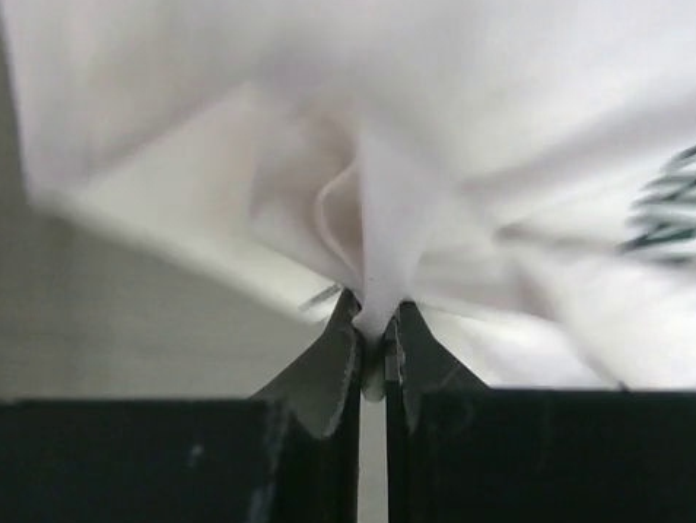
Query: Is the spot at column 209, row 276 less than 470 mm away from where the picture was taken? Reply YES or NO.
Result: YES
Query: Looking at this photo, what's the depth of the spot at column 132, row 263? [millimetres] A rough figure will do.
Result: Around 190 mm.
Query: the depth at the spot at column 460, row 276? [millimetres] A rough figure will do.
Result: 193 mm or so.
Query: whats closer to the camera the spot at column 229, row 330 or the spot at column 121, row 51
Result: The closer one is the spot at column 121, row 51.
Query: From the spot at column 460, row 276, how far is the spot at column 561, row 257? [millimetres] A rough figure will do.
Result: I'd say 37 mm.
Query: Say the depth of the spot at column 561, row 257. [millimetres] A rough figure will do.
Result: Maybe 197 mm.
